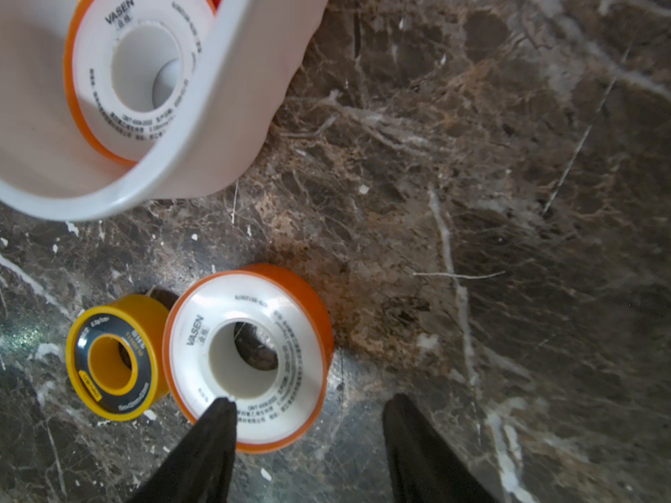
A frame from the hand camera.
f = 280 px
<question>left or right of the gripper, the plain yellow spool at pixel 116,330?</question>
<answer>Left.</answer>
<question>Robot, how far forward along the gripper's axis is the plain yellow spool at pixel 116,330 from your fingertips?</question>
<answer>4.2 cm.</answer>
